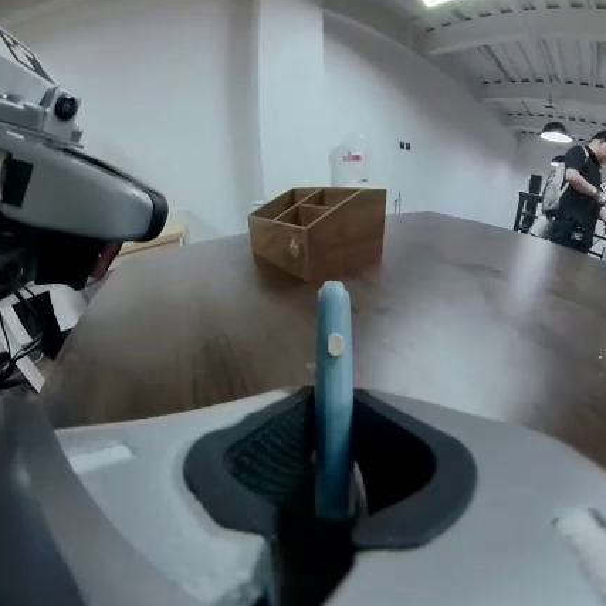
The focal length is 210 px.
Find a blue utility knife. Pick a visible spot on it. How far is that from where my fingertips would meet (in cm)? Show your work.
Where the fingertips would meet: pixel (316, 386), depth ≈ 10.7 cm
Blue utility knife: pixel (334, 383), depth ≈ 8.6 cm
Ahead = object depth − fingertip depth = 8.6 − 10.7 = -2.1 cm
Right of the fingertips ≈ 0.9 cm
Down from the fingertips ≈ -1.1 cm
Straight-line distance = √(ahead² + right² + down²) = √((-2.1)² + 0.9² + (-1.1)²) = 2.5 cm
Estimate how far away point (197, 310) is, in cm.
21.4
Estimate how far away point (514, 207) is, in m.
4.88
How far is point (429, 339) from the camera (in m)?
0.17
